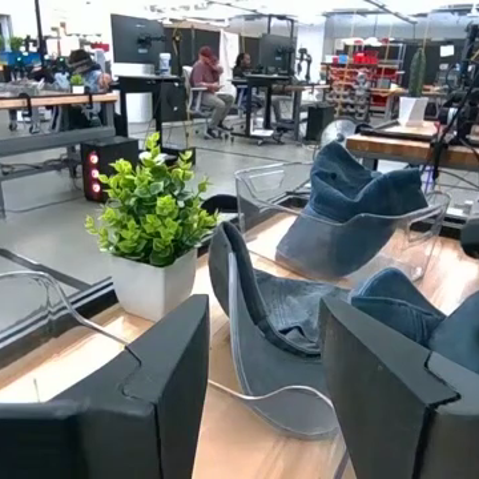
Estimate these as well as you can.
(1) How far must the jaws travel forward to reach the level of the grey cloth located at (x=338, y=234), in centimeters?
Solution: approx. 41.0 cm
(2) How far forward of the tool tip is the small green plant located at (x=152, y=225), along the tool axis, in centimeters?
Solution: approx. 27.5 cm
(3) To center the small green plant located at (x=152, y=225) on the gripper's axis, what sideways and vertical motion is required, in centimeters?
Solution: left: 8.4 cm; down: 6.3 cm
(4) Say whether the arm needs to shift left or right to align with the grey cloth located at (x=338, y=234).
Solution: right
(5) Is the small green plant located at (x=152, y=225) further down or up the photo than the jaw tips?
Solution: up
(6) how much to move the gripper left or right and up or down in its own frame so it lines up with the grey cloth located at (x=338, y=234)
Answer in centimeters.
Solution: right: 11.9 cm; down: 11.7 cm
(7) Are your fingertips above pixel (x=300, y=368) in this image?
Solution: yes
